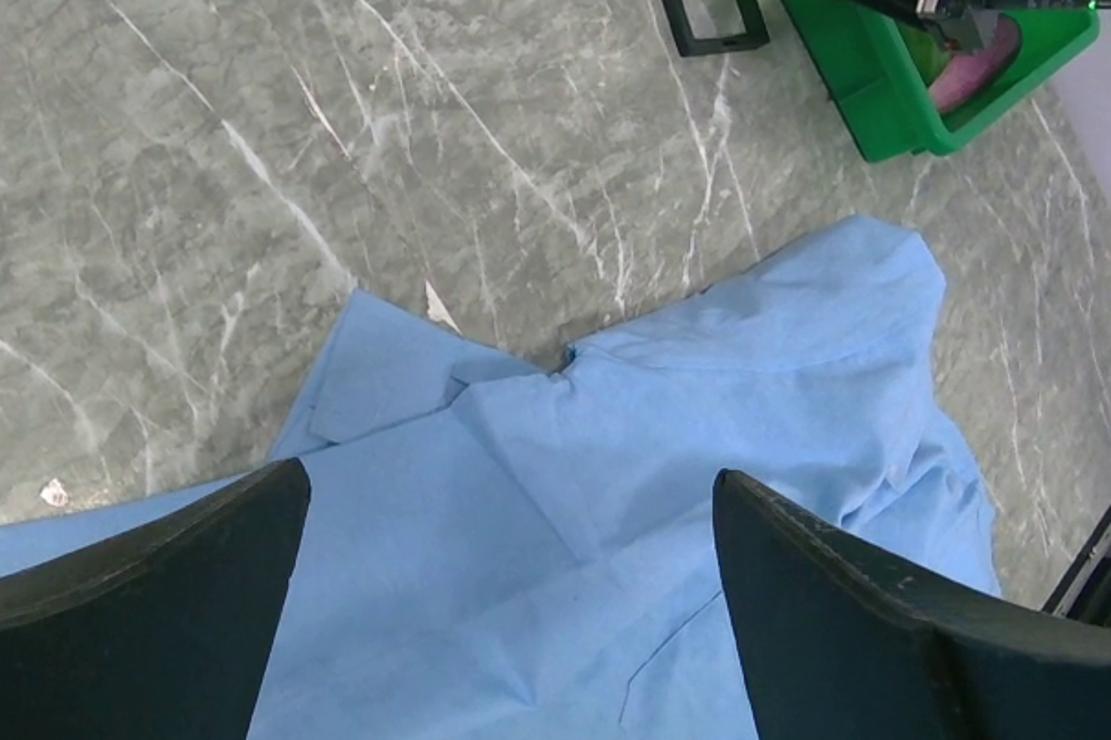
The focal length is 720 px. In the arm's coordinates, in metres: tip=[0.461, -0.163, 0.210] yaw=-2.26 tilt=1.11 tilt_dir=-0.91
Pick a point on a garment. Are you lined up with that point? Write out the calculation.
Garment: pixel (504, 649)
Going straight down, the gripper lands at: (346, 503)
Gap right in the picture ≈ 0.067 m
Gap up in the picture ≈ -0.061 m
Picture right, in the arm's axes = (cos(yaw), sin(yaw)) = (cos(-2.26), sin(-2.26)) = (-0.636, -0.772)
Picture up, in the arm's axes = (-sin(yaw), cos(yaw)) = (0.772, -0.636)
Move = gap right × picture right + gap up × picture up = 0.067 × (-0.636, -0.772) + (-0.061) × (0.772, -0.636) = (-0.090, -0.013) m
Goal = tip + move = (0.461, -0.163) + (-0.090, -0.013) = (0.371, -0.176) m
Distance to move = √((-0.090)² + (-0.013)²) = 0.091 m
Lined up (within 0.02 m)? 0.091 ≥ 0.02, so no
